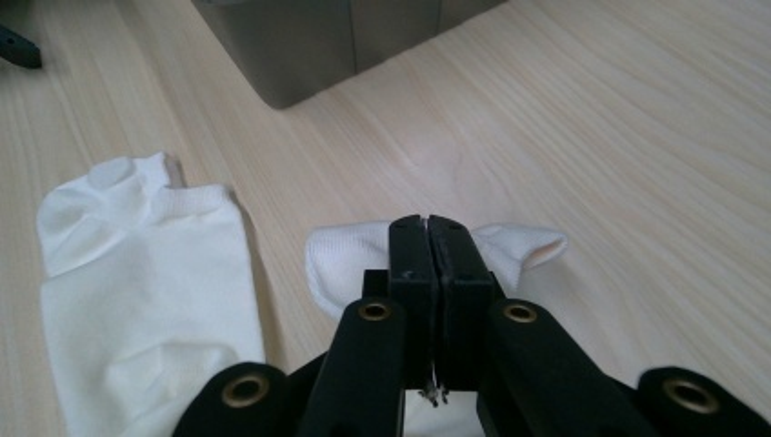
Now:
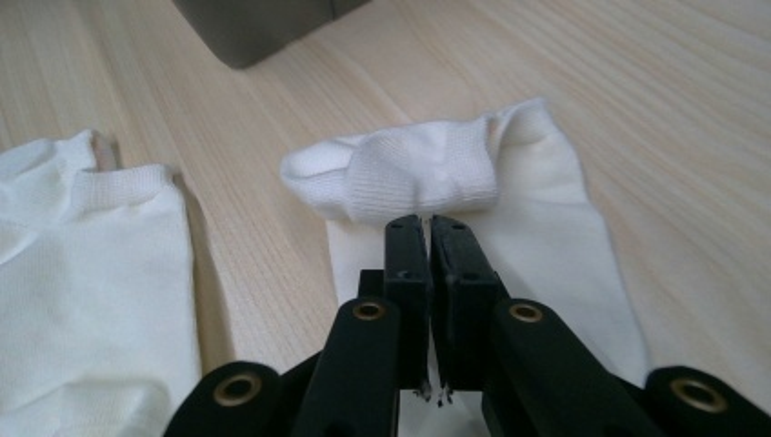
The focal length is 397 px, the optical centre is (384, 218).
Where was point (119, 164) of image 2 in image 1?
[183, 181]
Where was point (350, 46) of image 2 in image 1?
[366, 98]
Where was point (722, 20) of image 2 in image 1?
[639, 107]
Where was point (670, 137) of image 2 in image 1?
[595, 192]
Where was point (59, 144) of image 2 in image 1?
[137, 162]
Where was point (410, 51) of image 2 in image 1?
[413, 108]
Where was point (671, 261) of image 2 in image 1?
[586, 279]
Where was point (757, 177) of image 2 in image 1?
[647, 225]
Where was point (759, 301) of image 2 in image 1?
[637, 308]
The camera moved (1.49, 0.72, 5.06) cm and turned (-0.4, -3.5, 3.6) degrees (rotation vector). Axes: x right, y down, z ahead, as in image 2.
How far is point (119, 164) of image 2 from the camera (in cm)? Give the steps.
Same point in image 1: (183, 181)
Lens distortion: small
Corrected for the turn = (183, 181) rotated by (0.4, 3.5, -3.6) degrees = (211, 191)
Disparity in x = 211 - 119 = 92 px
Pixels from centre = 211 - 384 = -173 px
Depth = (focal length * move right - pixels from centre * move ahead) / disparity = (397 * 1.49 - (-173) * 5.06) / 92 = (591.53 - (-875.38)) / 92 = 1466.91 / 92 = 15.9 cm
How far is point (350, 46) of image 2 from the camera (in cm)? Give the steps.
Same point in image 1: (366, 98)
Lens distortion: small
Corrected for the turn = (366, 98) rotated by (0.4, 3.5, -3.6) degrees = (383, 96)
Disparity in y = 96 - 46 = 50 px
Pixels from centre = 96 - 218 = -122 px
Depth = (focal length * move down - pixels from centre * move ahead) / disparity = (397 * 0.72 - (-122) * 5.06) / 50 = (285.84 - (-617.32)) / 50 = 903.16 / 50 = 18.1 cm
